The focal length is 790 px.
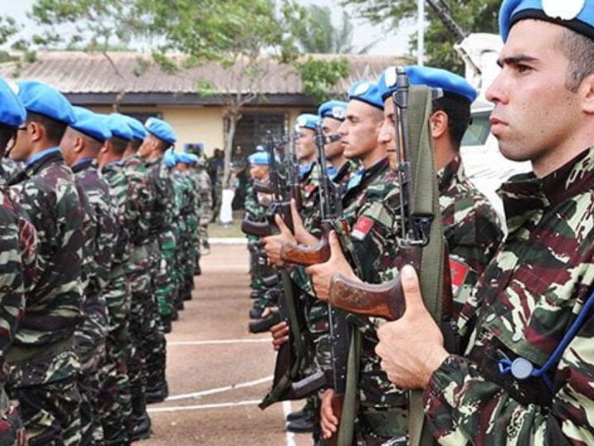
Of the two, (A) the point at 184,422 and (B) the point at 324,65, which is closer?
(A) the point at 184,422

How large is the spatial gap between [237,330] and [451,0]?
12.5 meters

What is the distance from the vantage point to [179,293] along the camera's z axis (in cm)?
1035

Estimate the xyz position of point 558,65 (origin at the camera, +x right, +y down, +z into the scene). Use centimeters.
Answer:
(54, -33, 163)

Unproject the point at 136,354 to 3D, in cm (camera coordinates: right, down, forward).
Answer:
(-120, 98, 593)

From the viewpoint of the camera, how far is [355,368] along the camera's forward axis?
292 centimetres

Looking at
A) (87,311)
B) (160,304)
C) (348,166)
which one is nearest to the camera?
(87,311)

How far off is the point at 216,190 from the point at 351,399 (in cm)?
2083

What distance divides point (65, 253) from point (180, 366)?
4363 millimetres

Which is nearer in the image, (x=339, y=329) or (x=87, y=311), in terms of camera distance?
(x=339, y=329)

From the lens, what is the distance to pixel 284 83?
24.3m

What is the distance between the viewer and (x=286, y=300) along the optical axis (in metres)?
4.36

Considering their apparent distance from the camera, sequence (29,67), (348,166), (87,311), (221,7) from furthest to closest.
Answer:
(29,67) > (221,7) > (348,166) > (87,311)

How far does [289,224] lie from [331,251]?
1.41 m

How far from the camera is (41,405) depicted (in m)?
3.50

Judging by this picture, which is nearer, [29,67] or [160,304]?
[160,304]

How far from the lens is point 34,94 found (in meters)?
3.91

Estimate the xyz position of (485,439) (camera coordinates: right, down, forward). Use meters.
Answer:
(0.36, 0.42, 1.51)

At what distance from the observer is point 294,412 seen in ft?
19.7

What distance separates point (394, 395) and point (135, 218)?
377 cm

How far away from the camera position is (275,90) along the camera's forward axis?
2372 centimetres

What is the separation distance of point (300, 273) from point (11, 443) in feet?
6.41

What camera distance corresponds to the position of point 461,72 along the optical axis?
18.8 metres
